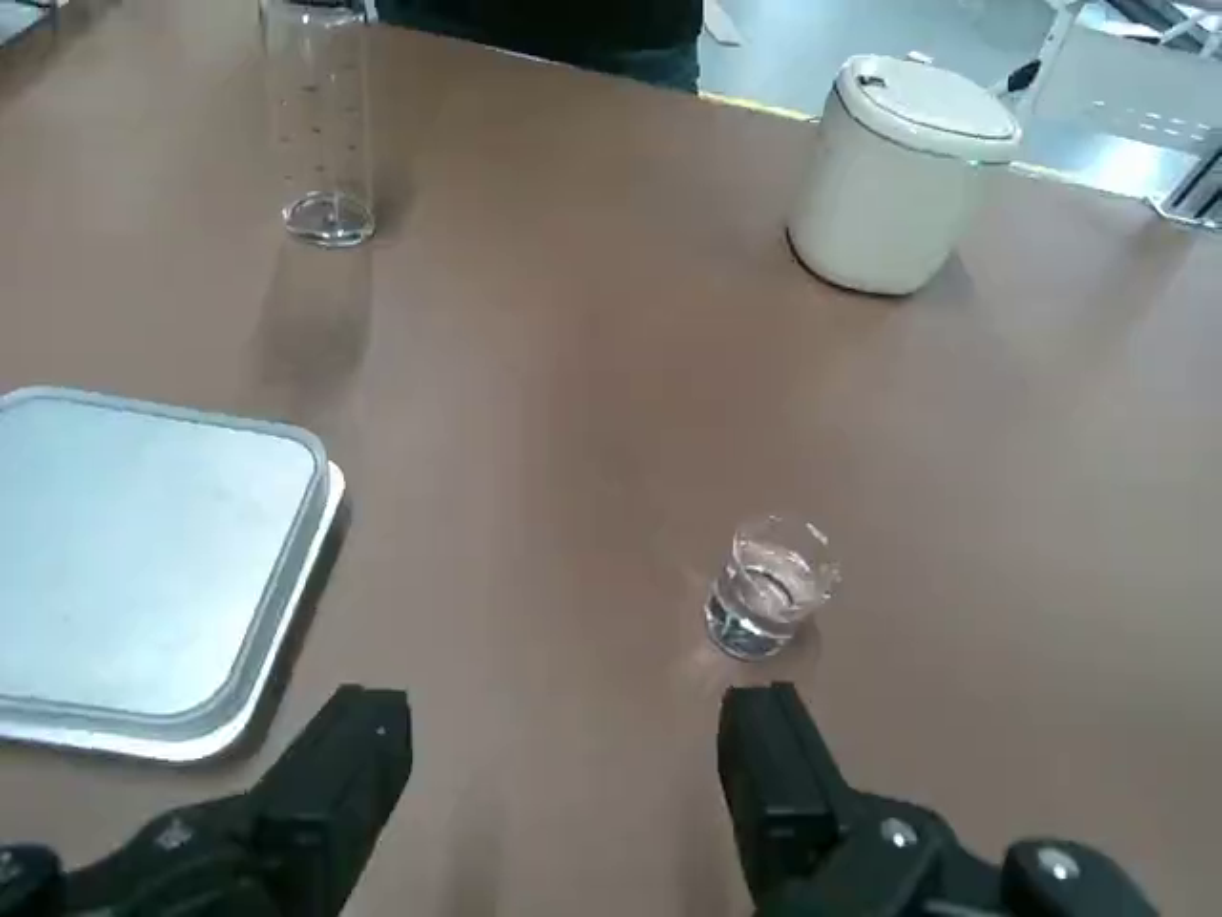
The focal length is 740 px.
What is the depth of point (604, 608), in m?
0.360
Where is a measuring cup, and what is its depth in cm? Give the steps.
Location: (774, 589)
Edge pixels: (723, 568), (817, 611)
Apparent size = √((817 - 723)² + (611 - 568)²) = 103 px
Physical size ≈ 4.8 cm
Distance = focal length · physical size / apparent size = 740 · 4.8 / 103 = 34.5 cm
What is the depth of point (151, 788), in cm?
27.1
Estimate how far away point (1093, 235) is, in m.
0.761
